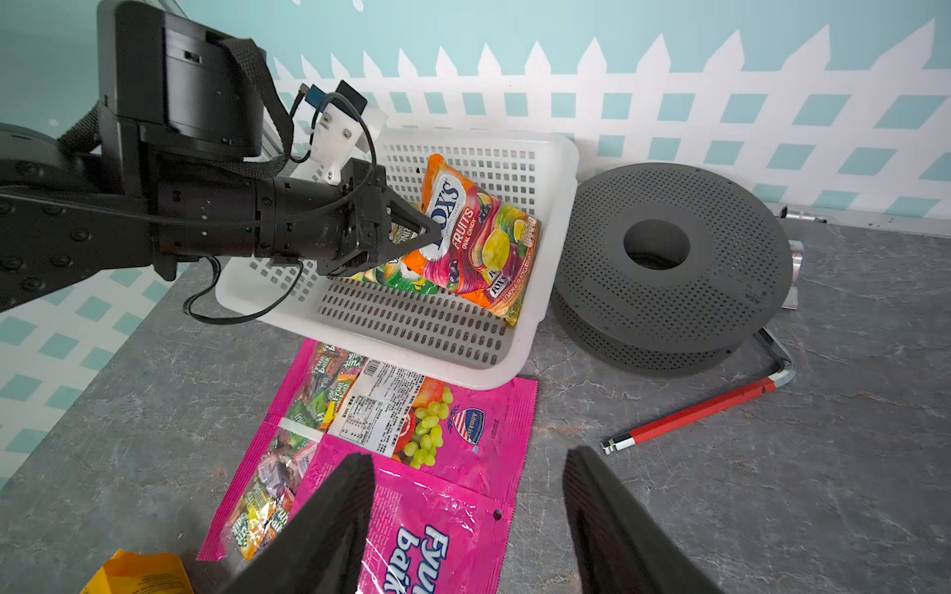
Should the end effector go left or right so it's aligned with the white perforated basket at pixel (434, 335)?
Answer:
Left.
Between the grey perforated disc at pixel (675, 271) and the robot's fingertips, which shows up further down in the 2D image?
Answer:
The robot's fingertips.
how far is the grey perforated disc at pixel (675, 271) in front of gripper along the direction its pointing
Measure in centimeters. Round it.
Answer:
21 cm.
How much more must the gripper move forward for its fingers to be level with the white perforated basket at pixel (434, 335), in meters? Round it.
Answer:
0.27 m.
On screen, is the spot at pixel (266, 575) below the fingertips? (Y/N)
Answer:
Y.
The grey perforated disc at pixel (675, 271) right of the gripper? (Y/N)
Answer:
Y.
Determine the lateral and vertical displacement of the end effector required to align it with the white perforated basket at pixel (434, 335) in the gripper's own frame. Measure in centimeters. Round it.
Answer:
Left: 4 cm; down: 13 cm.
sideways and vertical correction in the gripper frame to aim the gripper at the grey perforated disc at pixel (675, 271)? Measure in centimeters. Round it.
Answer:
Right: 18 cm; down: 3 cm.
